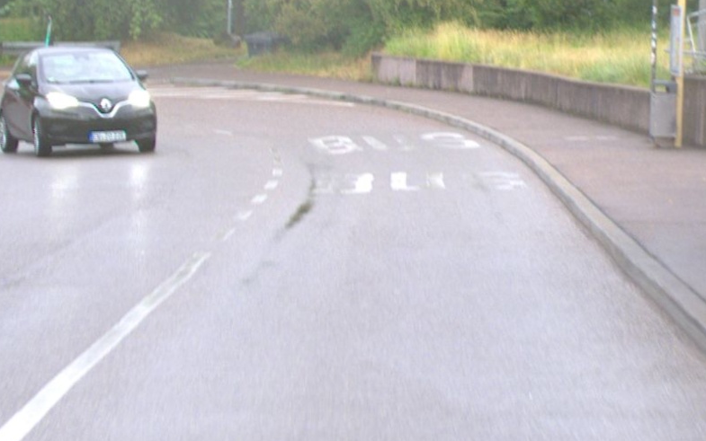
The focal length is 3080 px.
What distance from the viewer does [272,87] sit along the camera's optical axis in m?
61.6

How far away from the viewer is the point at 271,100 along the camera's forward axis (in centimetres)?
5834

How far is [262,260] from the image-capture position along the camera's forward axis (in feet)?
74.2

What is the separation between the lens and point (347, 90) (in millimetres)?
58076

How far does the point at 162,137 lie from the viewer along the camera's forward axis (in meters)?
44.4

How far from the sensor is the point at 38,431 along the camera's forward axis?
12.5 metres

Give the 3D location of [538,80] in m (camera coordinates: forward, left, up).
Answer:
(53.27, -3.21, 2.41)

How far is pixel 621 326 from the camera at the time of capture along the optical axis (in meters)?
17.1

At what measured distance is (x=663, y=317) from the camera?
692 inches

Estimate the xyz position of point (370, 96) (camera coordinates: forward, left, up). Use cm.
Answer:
(5667, -31, 227)

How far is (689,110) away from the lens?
39.4 m
